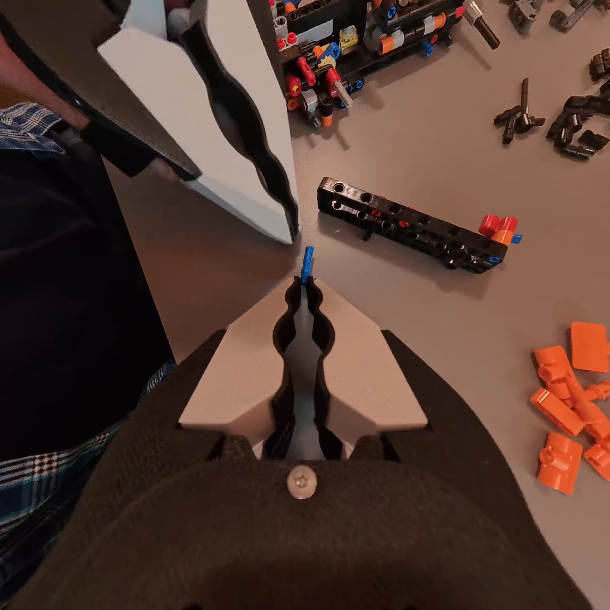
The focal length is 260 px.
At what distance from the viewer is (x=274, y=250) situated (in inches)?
6.39

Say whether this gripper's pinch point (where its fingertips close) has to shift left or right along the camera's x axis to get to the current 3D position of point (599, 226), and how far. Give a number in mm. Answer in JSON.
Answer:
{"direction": "right", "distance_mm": 172}

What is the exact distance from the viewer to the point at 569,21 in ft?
0.586

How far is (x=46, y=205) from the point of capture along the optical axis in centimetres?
17.1

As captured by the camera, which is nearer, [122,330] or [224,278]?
[224,278]

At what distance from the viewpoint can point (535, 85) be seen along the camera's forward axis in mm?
173

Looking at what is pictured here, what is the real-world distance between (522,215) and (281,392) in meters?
0.180

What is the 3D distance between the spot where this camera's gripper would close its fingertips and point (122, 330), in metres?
0.142

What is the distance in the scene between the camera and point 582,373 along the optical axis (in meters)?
0.134

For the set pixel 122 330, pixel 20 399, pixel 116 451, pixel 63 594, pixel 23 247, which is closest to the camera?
pixel 63 594

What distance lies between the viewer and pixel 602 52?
0.168 meters

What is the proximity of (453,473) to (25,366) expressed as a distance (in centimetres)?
19.2

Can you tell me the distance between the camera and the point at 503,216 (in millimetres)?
156

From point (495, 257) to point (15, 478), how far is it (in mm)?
234

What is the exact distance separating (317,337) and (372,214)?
0.260 feet

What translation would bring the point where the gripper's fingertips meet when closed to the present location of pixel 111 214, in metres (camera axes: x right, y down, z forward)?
(-0.153, -0.057, 0.050)

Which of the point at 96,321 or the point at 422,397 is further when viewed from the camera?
the point at 96,321

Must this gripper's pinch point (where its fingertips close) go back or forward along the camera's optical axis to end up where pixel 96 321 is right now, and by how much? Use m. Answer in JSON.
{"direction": "forward", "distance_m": 0.019}

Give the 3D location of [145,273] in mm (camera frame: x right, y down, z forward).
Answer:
(-102, -20, 164)

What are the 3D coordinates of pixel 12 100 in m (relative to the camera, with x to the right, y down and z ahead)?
(-0.600, -0.420, 0.525)

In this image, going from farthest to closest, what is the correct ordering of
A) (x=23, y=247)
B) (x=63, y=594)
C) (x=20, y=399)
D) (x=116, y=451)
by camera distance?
(x=23, y=247) > (x=20, y=399) > (x=116, y=451) > (x=63, y=594)

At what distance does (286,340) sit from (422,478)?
64 millimetres

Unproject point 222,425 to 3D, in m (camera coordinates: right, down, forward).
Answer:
(-0.020, 0.030, 0.063)

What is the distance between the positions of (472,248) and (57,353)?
23.4cm

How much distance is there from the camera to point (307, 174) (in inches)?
6.78

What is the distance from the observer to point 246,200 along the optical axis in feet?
0.390

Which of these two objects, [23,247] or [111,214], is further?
[111,214]
